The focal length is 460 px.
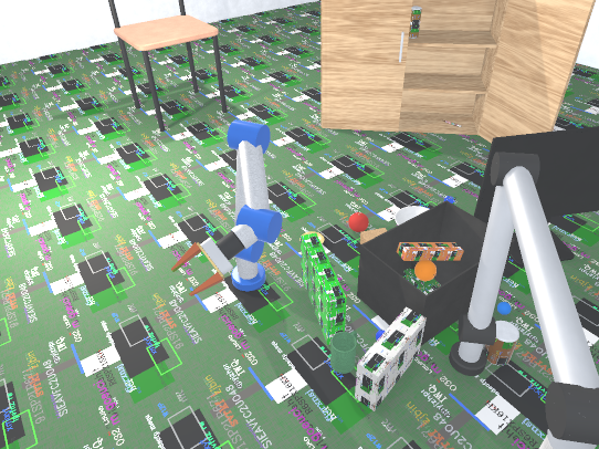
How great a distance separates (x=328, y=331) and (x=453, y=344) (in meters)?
0.36

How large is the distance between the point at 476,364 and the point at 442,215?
0.51 metres

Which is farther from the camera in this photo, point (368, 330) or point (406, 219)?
point (406, 219)

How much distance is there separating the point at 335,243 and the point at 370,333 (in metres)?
0.42

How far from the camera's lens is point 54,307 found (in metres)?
1.52

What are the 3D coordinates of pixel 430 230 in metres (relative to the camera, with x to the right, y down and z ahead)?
(0.446, 0.021, 1.580)

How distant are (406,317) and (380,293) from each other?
15.8cm

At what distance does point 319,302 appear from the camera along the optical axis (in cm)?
136.7

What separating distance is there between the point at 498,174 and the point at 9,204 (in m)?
1.96

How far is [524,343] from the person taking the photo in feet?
4.46

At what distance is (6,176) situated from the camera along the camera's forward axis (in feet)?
7.14

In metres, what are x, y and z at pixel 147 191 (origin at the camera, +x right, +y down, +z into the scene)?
(-0.668, -0.143, 2.040)

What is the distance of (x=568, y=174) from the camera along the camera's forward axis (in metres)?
1.49

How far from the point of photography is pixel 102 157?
2292 millimetres

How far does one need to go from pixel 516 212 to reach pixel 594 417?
401 millimetres

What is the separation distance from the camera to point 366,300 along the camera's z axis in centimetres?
148.2

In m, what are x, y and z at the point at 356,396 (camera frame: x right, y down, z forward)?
(0.150, 0.451, 1.229)

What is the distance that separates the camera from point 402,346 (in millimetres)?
1178

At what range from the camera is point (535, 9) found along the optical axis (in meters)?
1.85
